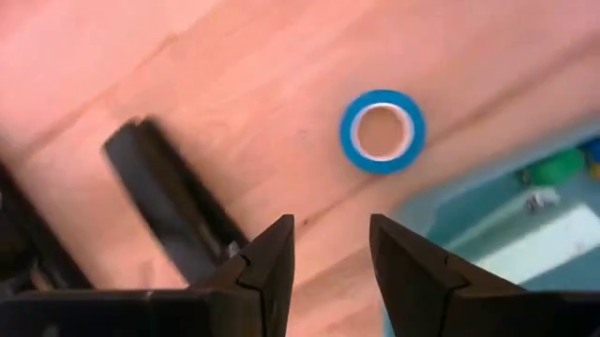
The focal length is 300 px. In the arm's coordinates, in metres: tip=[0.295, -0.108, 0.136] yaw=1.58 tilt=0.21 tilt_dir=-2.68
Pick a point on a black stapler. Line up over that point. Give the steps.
Black stapler: pixel (169, 202)
Going straight down, the gripper lands at: (331, 166)
Offset right in the picture ~ -0.121 m
Offset up in the picture ~ -0.023 m
Picture right, in the arm's axes = (cos(yaw), sin(yaw)) = (cos(1.58), sin(1.58)) = (-0.009, 1.000)
Picture up, in the arm's axes = (-sin(yaw), cos(yaw)) = (-1.000, -0.009)
Move = offset right * picture right + offset up * picture up = -0.121 * (-0.009, 1.000) + (-0.023) * (-1.000, -0.009) = (0.024, -0.121) m
New position = tip + move = (0.295, -0.108) + (0.024, -0.121) = (0.319, -0.229) m
Distance to move = sqrt(0.024**2 + (-0.121)**2) = 0.123 m
Lined up already (within 0.02 m)? 0.123 >= 0.02, so no
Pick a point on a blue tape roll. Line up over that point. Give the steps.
Blue tape roll: pixel (382, 131)
Going straight down, the gripper lands at: (331, 166)
Offset right in the picture ~ 0.038 m
Offset up in the picture ~ 0.029 m
Picture right, in the arm's axes = (cos(yaw), sin(yaw)) = (cos(1.58), sin(1.58)) = (-0.009, 1.000)
Picture up, in the arm's axes = (-sin(yaw), cos(yaw)) = (-1.000, -0.009)
Move = offset right * picture right + offset up * picture up = 0.038 * (-0.009, 1.000) + 0.029 * (-1.000, -0.009) = (-0.029, 0.038) m
New position = tip + move = (0.295, -0.108) + (-0.029, 0.038) = (0.266, -0.070) m
Distance to move = sqrt((-0.029)**2 + 0.038**2) = 0.048 m
Lined up already (within 0.02 m)? 0.048 >= 0.02, so no
